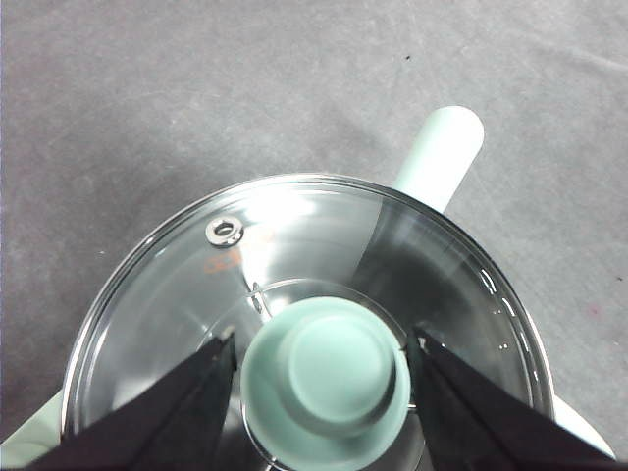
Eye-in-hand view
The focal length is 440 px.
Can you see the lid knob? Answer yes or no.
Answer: Yes.
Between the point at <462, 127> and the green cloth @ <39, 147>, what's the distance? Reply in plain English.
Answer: The camera can't see the green cloth from here.
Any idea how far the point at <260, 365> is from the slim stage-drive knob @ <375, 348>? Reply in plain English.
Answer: I can't spot any slim stage-drive knob.
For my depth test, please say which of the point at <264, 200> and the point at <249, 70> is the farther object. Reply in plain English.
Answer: Given the point at <264, 200> and the point at <249, 70>, the farther one from the lens is the point at <249, 70>.
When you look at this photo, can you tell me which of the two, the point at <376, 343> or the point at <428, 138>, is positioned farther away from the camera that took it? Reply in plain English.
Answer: Comparing how far the point at <376, 343> and the point at <428, 138> are from the camera, the farther is the point at <428, 138>.
